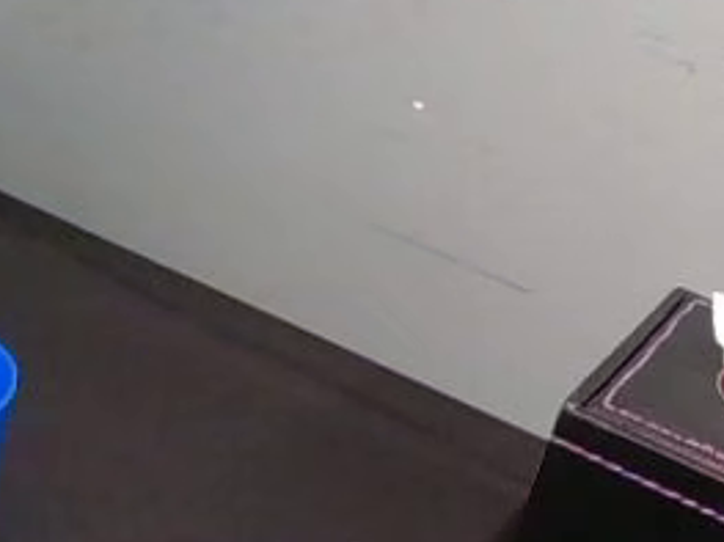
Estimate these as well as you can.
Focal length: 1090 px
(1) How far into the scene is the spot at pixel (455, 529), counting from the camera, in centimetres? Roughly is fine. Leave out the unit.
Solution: 38
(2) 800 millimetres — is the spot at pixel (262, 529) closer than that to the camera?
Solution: Yes
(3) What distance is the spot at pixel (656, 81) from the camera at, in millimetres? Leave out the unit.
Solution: 638
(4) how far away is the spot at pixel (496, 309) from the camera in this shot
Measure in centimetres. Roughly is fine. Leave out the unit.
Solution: 72
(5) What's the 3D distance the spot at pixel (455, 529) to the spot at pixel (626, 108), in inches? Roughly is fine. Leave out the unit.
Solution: 14
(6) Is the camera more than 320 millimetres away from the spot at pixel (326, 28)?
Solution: Yes
